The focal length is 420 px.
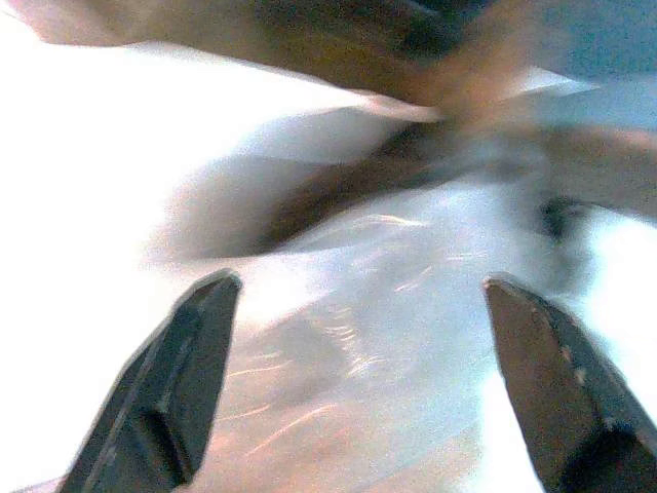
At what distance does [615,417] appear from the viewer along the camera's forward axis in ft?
0.216

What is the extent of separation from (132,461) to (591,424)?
0.074 m

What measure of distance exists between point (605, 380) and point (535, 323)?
0.056ft

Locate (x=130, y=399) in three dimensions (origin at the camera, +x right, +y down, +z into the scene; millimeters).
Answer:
(-33, 25, 68)

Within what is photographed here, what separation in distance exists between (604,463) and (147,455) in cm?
7.5

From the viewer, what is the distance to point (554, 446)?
0.256 feet

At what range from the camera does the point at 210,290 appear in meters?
0.095

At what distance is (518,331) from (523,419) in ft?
0.062

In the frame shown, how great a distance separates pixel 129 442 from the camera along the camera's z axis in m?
0.065

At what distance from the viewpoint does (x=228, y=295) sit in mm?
103

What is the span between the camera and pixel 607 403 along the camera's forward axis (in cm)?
6.8

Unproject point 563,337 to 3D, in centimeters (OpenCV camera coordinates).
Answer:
(4.4, 1.8, 8.0)

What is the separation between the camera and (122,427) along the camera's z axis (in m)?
0.065

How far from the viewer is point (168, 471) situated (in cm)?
7.6

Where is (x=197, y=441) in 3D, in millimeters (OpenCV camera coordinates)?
(-26, 39, 82)

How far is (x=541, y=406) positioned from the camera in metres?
0.085
